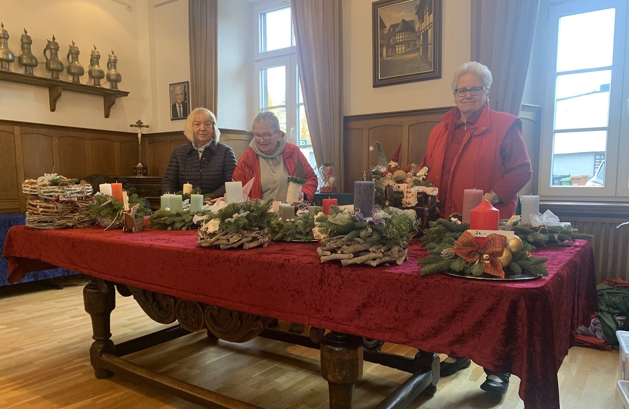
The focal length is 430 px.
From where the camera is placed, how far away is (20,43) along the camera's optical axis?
4574mm

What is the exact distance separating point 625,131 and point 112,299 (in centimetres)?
360

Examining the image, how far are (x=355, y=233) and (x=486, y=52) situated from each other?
2806 millimetres

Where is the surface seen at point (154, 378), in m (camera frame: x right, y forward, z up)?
(-0.70, 1.85, -0.76)

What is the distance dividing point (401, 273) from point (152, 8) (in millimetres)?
5792

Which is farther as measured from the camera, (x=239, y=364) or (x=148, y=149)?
(x=148, y=149)

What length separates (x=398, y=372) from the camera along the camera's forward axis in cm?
225

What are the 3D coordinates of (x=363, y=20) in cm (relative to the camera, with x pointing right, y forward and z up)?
(47, 409, 177)

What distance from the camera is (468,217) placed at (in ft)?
4.73

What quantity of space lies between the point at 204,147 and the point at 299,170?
2.43 ft

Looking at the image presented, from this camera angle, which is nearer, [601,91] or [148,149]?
[601,91]

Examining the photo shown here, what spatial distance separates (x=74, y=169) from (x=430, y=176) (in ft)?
15.1

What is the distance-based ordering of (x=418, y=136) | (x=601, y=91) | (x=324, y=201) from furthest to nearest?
(x=418, y=136)
(x=601, y=91)
(x=324, y=201)

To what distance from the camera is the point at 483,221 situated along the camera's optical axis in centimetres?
107

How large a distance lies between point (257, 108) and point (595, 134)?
3668 millimetres

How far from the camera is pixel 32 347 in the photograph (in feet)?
8.52

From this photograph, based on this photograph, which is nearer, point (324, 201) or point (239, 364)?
point (324, 201)

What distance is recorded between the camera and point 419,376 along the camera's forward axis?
72.9 inches

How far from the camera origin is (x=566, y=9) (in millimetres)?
3311

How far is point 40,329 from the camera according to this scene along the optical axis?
2924 mm

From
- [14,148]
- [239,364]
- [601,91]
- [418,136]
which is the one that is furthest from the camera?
[14,148]

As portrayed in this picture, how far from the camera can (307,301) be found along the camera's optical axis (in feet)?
4.04

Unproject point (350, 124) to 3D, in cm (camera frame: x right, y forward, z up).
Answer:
(36, 424, 80)
